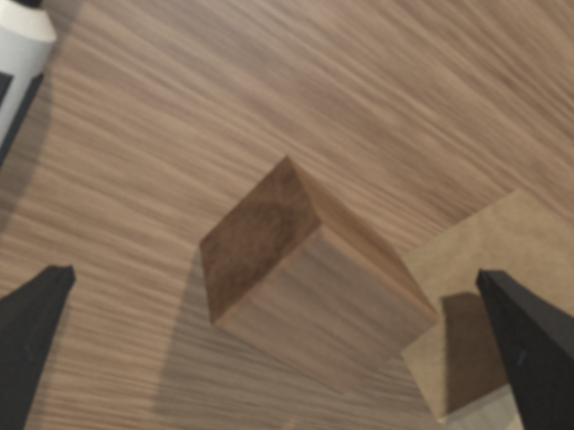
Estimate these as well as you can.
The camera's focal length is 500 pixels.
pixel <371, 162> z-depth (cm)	13
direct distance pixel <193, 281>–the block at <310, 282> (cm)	5
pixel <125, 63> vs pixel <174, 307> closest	pixel <125, 63>
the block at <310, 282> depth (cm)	10
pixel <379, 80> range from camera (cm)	11
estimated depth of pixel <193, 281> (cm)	13
